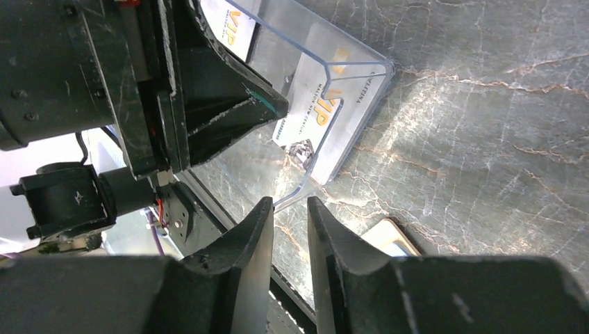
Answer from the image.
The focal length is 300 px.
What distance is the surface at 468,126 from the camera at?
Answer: ~5.7 inches.
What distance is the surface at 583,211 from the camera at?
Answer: ~4.9 inches.
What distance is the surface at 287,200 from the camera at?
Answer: ~9.9 inches.
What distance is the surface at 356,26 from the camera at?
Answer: ~6.7 inches.
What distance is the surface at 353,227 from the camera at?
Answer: ~8.3 inches.
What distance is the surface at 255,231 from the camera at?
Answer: ~3.8 inches.
